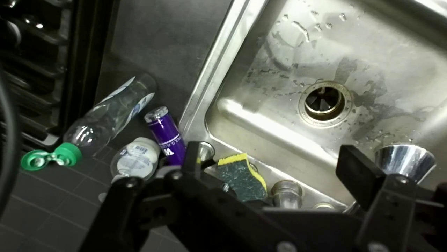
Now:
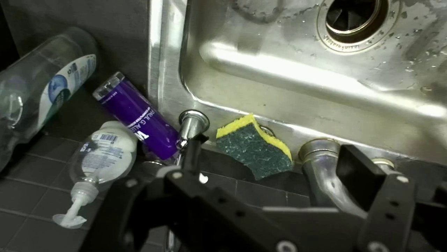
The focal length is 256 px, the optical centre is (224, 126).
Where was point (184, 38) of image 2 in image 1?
[215, 96]
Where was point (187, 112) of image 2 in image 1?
[201, 143]
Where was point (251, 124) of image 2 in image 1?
[245, 160]
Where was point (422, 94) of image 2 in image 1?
hidden
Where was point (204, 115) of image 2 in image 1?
[212, 147]
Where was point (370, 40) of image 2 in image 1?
[331, 121]
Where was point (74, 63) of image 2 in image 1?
[145, 97]
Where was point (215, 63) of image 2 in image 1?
[225, 113]
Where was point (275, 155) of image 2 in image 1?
[256, 185]
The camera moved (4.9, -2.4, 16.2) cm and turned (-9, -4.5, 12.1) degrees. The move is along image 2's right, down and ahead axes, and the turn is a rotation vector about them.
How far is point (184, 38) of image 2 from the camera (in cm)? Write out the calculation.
Same point in image 1: (215, 96)
Lens distortion: small
Corrected for the turn = (215, 96) rotated by (9, 4.5, -12.1) degrees = (224, 55)
Parallax in x = 224 - 184 = 40 px
Pixels from centre = 224 - 224 = 0 px
Depth = (focal length * move right - pixels from centre * move ahead) / parallax = (256 * 4.9 - 0 * 16.2) / 40 = (1254.4 - 0) / 40 = 1254.4 / 40 = 31.4 cm
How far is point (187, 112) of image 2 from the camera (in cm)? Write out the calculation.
Same point in image 1: (201, 143)
Lens distortion: small
Corrected for the turn = (201, 143) rotated by (9, 4.5, -12.1) degrees = (221, 105)
Parallax in x = 221 - 187 = 34 px
Pixels from centre = 221 - 224 = -3 px
Depth = (focal length * move right - pixels from centre * move ahead) / parallax = (256 * 4.9 - (-3) * 16.2) / 34 = (1254.4 - (-48.6)) / 34 = 1303 / 34 = 38.3 cm
